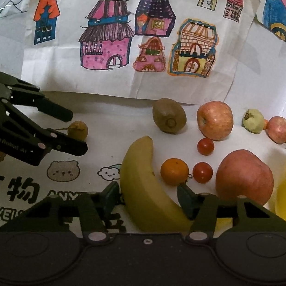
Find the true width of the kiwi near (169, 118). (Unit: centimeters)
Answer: 4.9cm
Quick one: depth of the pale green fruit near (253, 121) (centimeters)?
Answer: 32.4cm
